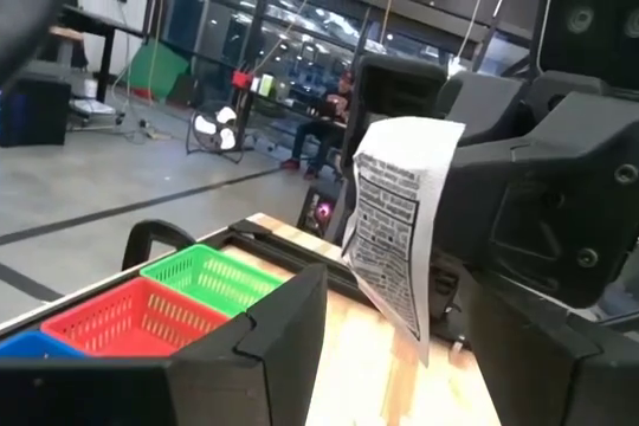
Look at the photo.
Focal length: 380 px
How far is the blue bin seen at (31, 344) displaced sideways from the gripper fingers?
A. 0.262 metres to the left
B. 0.262 metres to the right
A.
Up or down, going by the wrist camera, to point the end effector at the blue bin?
A. up
B. down
B.
tcp to the blue bin along the approach axis, how far
A. 0.956 metres
B. 0.267 metres
C. 0.141 metres
D. 0.505 metres
C.
